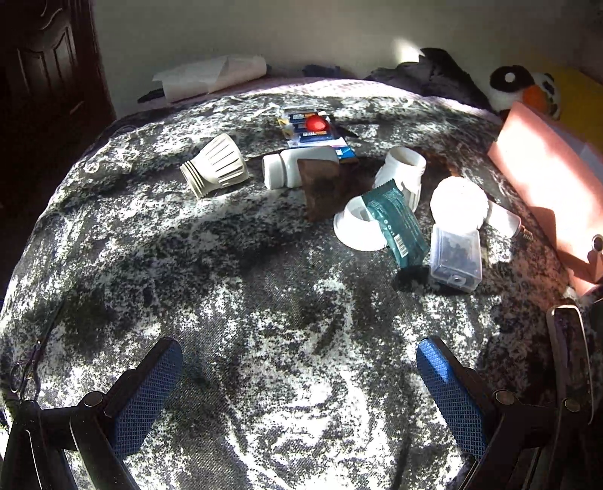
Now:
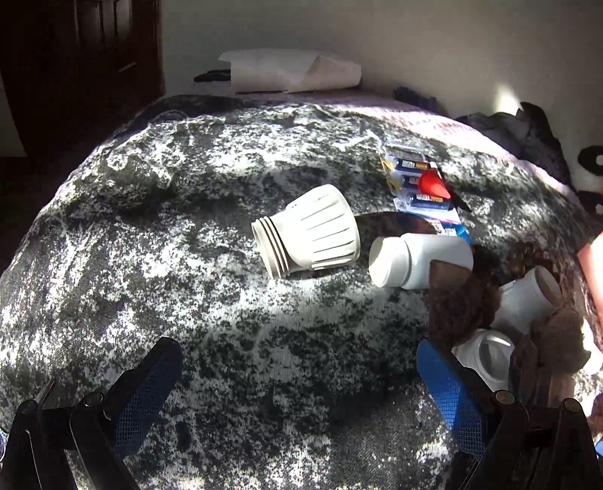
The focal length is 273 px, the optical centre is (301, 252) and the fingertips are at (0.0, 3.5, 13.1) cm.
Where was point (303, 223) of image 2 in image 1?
[207, 156]
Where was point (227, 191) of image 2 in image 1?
[169, 163]
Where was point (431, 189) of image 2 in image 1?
[314, 127]
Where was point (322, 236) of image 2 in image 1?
[218, 159]
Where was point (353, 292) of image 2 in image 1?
[253, 195]
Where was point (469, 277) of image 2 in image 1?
[338, 168]
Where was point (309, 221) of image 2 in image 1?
[210, 154]
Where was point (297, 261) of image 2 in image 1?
[208, 179]
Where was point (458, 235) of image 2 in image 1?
[343, 152]
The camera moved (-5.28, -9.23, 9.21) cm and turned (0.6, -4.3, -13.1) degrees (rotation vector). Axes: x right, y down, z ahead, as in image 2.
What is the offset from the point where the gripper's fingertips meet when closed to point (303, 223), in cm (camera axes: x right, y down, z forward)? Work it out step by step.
Same point in image 1: (207, 156)
Lens distortion: too large to triangulate
Depth ≈ 16.2 cm
Right of the camera = (x − centre x) × depth ÷ focal length = (303 − 301) × 16.2 ÷ 273 = 0.1 cm
Down from the camera = (y − centre y) × depth ÷ focal length = (223 − 252) × 16.2 ÷ 273 = -1.7 cm
Offset = (right, down, depth) − fingertips = (0.1, -1.7, 16.2) − (0.0, 3.5, 13.1) = (0.1, -5.2, 3.1) cm
Is that point where the fingertips would close? no
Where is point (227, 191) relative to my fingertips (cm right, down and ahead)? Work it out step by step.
Same point in image 1: (169, 163)
Lens distortion: too large to triangulate
Depth ≈ 23.5 cm
Right of the camera ≈ -6.6 cm
Down from the camera ≈ -5.5 cm
Offset = (right, down, depth) − fingertips = (-6.6, -5.5, 23.5) − (0.0, 3.5, 13.1) = (-6.6, -9.0, 10.4) cm
Is that point where the fingertips would close? no
